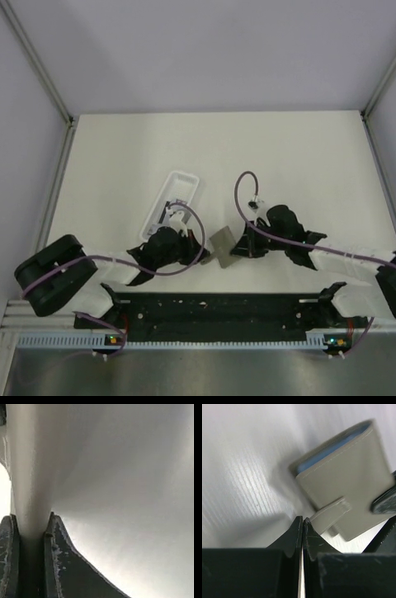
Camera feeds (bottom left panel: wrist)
1. How far away from the viewer does the point at [92, 424] sit? Give it in centimetres.
17.9 cm
2. depth from camera for the point at [161, 575]
Give it in centimetres.
17.4 cm
3. What's the distance between the point at [42, 559] and the wallet at [38, 421]? Give it in centimetres.
4.2 cm
4. what is the distance from camera to the point at [188, 544] minus the distance to the point at [7, 522]
Give it in centimetres.
3.3 cm
5. How far from the camera would you say the wallet at [38, 421] is? Give it in centimetres.
11.3 cm
6. Please tell me the depth of the point at [192, 498] as seen from the camera. Give it in centimetres.
15.9 cm
